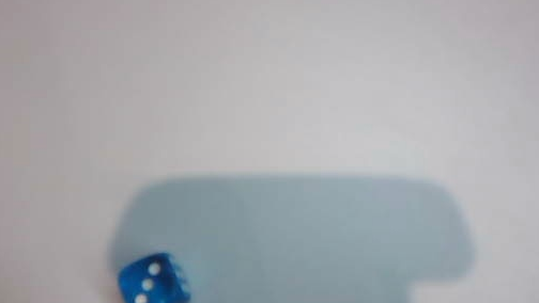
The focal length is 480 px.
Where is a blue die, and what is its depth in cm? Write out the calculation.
Position in the image: (152, 283)
Endpoints: (123, 298), (182, 273)
Apparent size = √((182 - 123)² + (298 - 273)²) = 64 px
Actual size ≈ 1.3 cm
Depth = focal length × actual size / apparent size = 480 × 1.3 / 64 = 9.8 cm
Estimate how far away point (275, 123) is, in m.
0.123
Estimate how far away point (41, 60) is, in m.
0.128
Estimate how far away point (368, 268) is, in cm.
11.5
